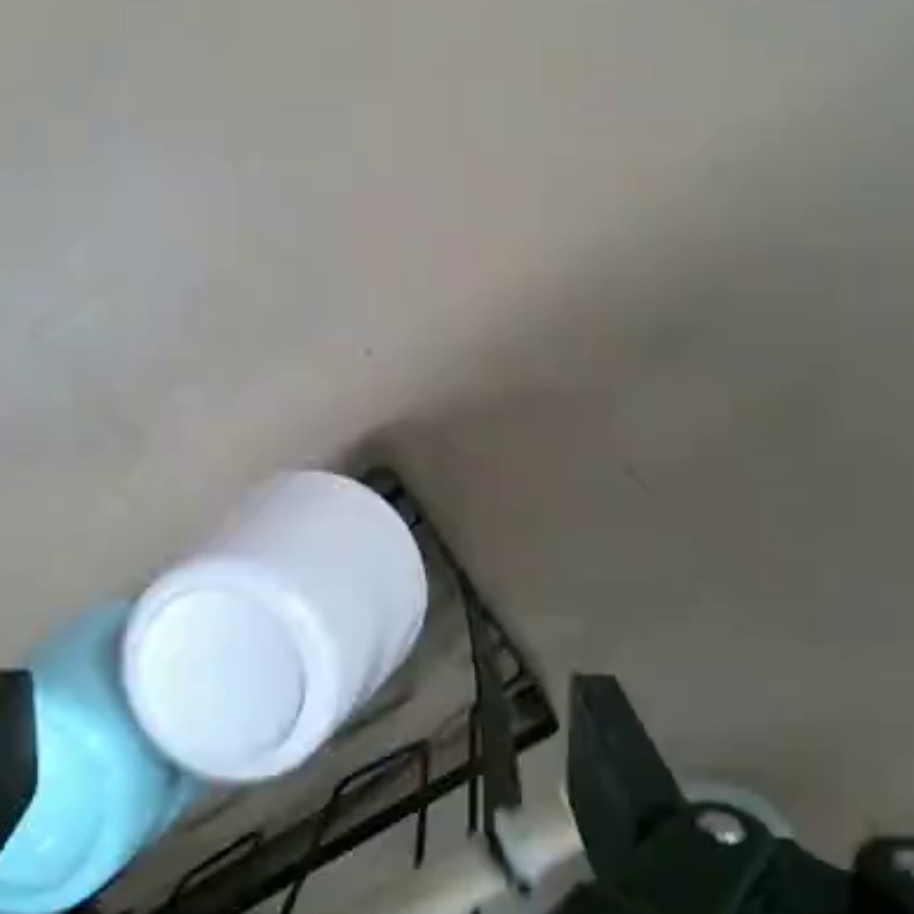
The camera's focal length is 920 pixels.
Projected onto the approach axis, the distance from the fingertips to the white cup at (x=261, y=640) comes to 6.1cm.
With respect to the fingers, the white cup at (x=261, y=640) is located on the left.
